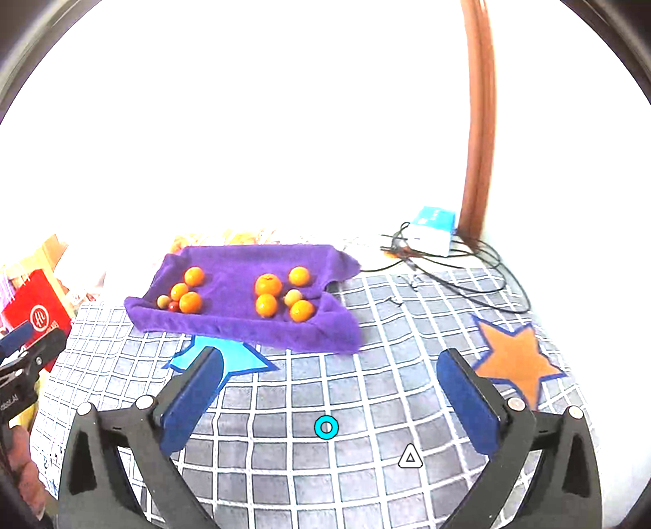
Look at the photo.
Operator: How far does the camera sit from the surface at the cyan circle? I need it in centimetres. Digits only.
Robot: 23.0
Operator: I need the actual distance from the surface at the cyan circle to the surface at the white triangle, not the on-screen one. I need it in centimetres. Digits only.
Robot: 9.4
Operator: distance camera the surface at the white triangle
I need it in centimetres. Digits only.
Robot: 19.4
